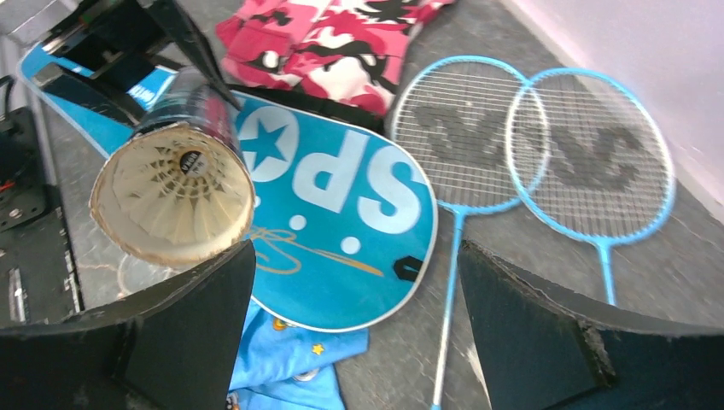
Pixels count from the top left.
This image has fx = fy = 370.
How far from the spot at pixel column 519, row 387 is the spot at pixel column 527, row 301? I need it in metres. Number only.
0.024

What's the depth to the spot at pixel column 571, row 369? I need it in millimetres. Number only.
70

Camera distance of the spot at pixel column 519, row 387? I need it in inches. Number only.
3.7

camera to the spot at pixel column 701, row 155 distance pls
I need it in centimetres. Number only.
43.1

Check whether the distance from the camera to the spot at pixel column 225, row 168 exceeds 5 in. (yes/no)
Yes

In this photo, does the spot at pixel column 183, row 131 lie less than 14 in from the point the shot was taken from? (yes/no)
Yes

